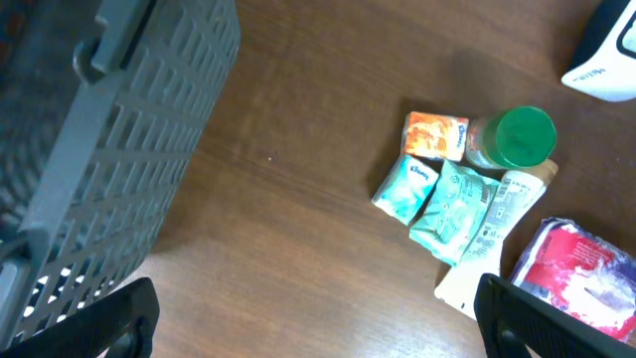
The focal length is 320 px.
<question>gripper-frame offset to the grey slatted basket @ x=118, y=139?</question>
<answer>12.6 cm left, 0.6 cm up and 12.1 cm forward to reach the grey slatted basket @ x=118, y=139.</answer>
